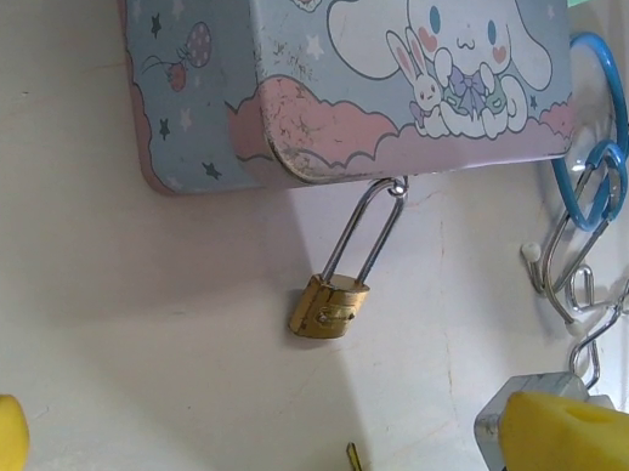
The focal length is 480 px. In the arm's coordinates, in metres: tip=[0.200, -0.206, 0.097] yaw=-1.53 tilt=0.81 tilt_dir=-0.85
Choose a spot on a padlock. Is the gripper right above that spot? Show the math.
Padlock: at (333, 296)
Going straight down, the gripper lands at: (105, 353)
Error right in the image ≈ 0.085 m
Error up in the image ≈ 0.015 m
Image right, in the arm's axes = (cos(yaw), sin(yaw)) = (cos(-1.53), sin(-1.53)) = (0.041, -0.999)
Image up, in the arm's axes = (-sin(yaw), cos(yaw)) = (0.999, 0.041)
Move = error right * image right + error up * image up = 0.085 * (0.041, -0.999) + 0.015 * (0.999, 0.041) = (0.018, -0.084) m
Target = tip + move = (0.200, -0.206) + (0.018, -0.084) = (0.218, -0.290) m
Length of the move = sqrt(0.018^2 + (-0.084)^2) = 0.086 m
Lined up (within 0.02 m)? 0.086 >= 0.02, so no
